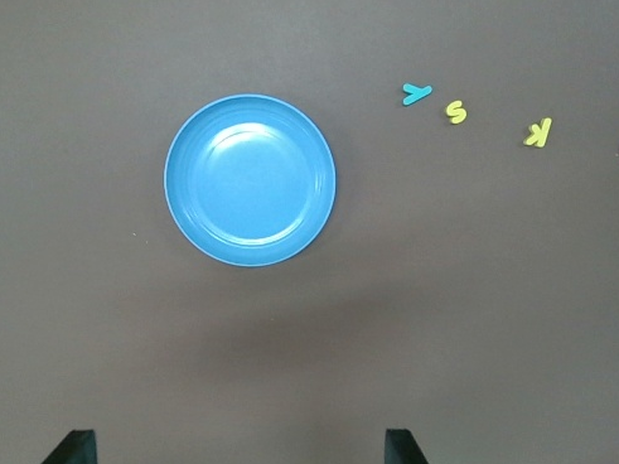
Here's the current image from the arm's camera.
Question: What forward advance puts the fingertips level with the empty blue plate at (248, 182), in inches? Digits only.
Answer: 16.8

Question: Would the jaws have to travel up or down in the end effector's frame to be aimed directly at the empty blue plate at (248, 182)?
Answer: up

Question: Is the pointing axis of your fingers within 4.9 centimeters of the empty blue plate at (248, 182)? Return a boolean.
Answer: False

